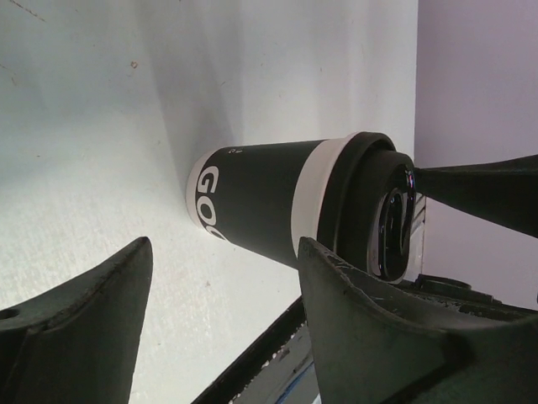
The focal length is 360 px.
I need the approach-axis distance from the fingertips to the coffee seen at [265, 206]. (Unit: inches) Around 1.5 inches.
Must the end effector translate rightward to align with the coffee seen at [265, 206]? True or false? True.
